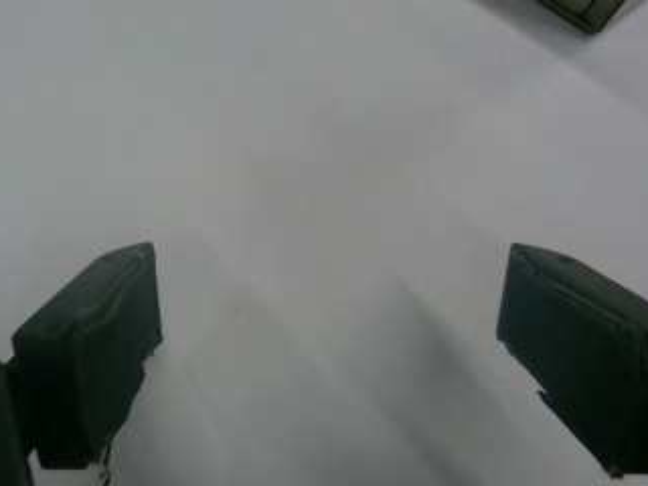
What's the camera's distance to the surface at (304, 359)? -> about 121 millimeters
What's the camera's distance to the surface at (614, 430)? -> about 70 millimeters
What's the camera's distance to the surface at (444, 397)? -> about 123 millimeters
